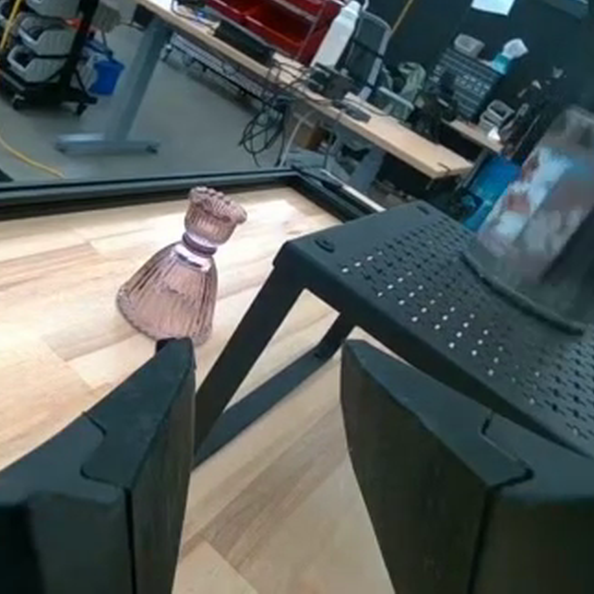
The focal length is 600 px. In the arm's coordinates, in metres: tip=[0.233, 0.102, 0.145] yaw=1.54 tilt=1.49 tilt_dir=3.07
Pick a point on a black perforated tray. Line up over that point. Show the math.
Black perforated tray: pixel (591, 388)
Where the gripper would land: below the picture
Gap right in the picture ≈ 0.168 m
Gap up in the picture ≈ 0.111 m
Picture right, in the arm's axes = (cos(yaw), sin(yaw)) = (cos(1.54), sin(1.54)) = (0.031, 1.000)
Picture up, in the arm's axes = (-sin(yaw), cos(yaw)) = (-1.000, 0.031)
Move = gap right × picture right + gap up × picture up = 0.168 × (0.031, 1.000) + 0.111 × (-1.000, 0.031) = (-0.106, 0.171) m
New position = tip + move = (0.233, 0.102) + (-0.106, 0.171) = (0.127, 0.273) m
Length of the move = √((-0.106)² + 0.171²) = 0.201 m
Lined up to begin with (within 0.02 m)? 0.201 ≥ 0.02, so no
